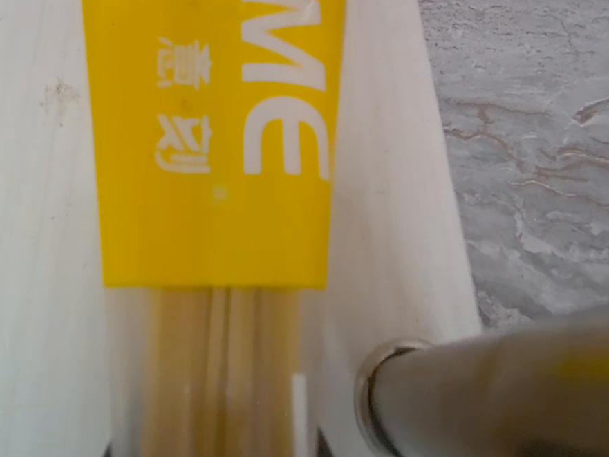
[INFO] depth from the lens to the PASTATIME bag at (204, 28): 7 centimeters
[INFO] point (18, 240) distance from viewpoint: 13 centimeters
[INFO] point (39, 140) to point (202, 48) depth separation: 7 centimeters
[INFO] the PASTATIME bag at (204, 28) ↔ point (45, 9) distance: 12 centimeters
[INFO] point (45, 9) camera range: 15 centimeters
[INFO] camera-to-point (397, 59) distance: 17 centimeters
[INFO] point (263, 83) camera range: 7 centimeters
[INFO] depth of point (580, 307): 22 centimeters
